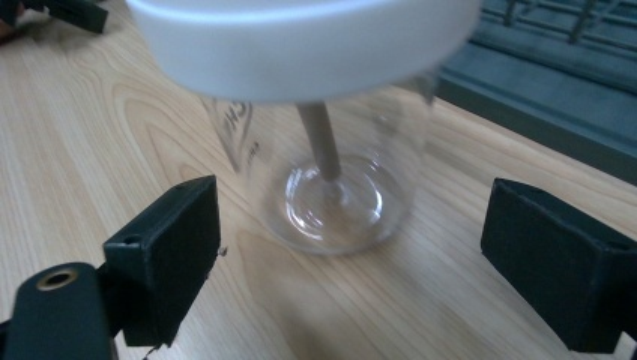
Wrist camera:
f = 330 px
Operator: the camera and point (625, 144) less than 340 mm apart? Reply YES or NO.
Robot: YES
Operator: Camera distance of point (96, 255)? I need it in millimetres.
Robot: about 148 mm
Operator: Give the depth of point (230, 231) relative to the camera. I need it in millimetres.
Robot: about 148 mm
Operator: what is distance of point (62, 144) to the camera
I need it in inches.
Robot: about 8.0 in
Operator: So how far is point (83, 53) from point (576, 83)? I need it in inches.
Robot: about 14.1 in
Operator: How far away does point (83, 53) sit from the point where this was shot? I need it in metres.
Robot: about 0.282 m
